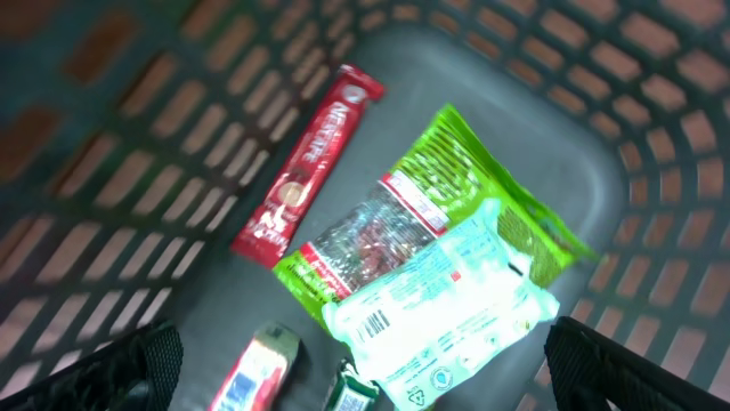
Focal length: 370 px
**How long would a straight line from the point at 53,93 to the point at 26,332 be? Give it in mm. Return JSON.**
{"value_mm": 105}

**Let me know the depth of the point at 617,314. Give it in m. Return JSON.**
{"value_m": 0.216}

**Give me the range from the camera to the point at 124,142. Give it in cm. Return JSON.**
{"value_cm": 13.8}

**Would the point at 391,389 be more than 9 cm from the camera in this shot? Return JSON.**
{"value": true}

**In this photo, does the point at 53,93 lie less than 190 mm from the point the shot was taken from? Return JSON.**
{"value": true}

